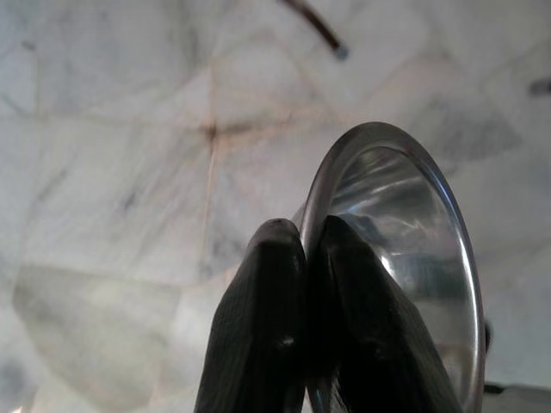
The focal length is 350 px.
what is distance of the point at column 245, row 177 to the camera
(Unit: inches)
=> 28 inches
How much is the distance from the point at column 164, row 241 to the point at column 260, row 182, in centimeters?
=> 23 centimeters
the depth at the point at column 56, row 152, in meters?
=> 0.80 meters
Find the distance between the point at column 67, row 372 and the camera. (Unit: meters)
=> 0.70 meters
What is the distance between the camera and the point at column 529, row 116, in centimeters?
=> 76 centimeters
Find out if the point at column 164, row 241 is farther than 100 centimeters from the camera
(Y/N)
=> N
